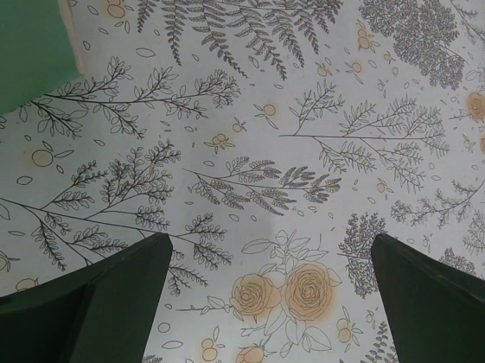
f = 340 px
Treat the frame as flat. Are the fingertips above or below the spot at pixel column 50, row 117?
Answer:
below
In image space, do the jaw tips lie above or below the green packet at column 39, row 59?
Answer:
below
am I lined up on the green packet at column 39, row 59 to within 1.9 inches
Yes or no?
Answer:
no
